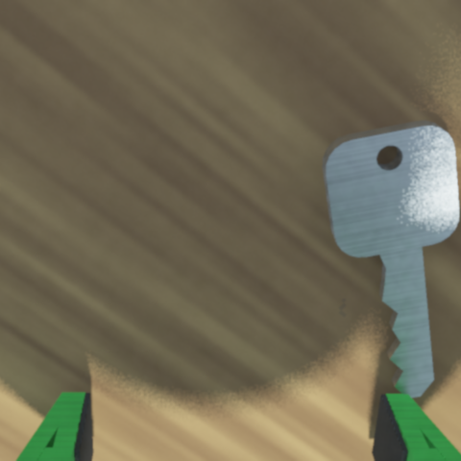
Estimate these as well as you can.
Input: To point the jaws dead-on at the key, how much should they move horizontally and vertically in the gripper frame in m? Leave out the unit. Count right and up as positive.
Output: 0.025, 0.038
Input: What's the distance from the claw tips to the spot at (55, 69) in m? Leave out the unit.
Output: 0.068
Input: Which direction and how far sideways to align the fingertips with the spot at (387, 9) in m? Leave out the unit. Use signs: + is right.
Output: 0.021
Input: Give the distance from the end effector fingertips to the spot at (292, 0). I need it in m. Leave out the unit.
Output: 0.072
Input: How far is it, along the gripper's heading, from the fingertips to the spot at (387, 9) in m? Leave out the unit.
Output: 0.005
